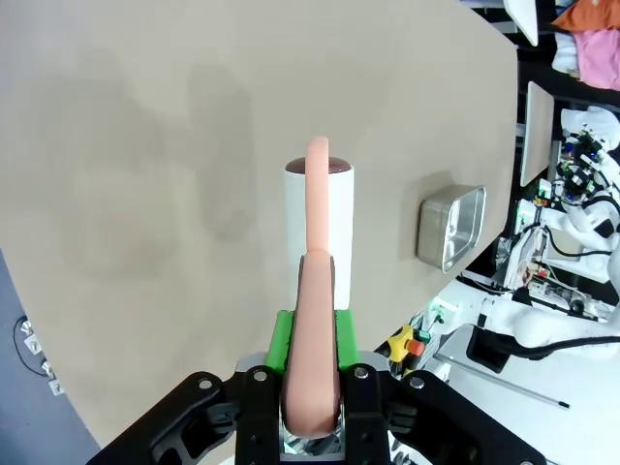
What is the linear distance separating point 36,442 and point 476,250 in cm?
159.6

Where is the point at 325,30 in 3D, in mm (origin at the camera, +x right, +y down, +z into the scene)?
(16, -212, 317)

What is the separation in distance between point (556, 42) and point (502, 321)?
8.694ft

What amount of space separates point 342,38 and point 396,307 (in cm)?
42.2

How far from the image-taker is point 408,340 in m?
0.876

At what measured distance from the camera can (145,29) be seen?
201 millimetres

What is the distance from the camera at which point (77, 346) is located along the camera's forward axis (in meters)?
0.219

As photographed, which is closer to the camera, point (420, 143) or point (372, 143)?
point (372, 143)

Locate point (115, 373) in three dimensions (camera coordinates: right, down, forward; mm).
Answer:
(-160, 112, 246)

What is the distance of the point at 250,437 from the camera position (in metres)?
0.081

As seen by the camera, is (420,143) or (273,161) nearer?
(273,161)

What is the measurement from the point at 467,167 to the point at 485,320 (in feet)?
1.771

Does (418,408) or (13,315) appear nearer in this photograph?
(418,408)

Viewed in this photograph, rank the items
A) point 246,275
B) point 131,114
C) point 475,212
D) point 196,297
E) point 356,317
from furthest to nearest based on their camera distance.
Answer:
point 475,212 > point 356,317 > point 246,275 > point 196,297 > point 131,114

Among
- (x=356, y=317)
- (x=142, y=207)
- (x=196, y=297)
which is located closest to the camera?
(x=142, y=207)

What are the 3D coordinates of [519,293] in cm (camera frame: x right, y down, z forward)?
(149.1, 39.0, 217.1)

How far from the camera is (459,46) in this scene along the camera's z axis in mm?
542

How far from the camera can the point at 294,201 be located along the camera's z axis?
204mm

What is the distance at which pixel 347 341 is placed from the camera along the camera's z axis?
126 millimetres

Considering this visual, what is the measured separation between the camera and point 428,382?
0.100 meters

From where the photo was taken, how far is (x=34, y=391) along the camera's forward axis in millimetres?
852

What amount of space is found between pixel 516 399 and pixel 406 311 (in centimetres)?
330.6

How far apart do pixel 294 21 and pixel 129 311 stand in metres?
0.294
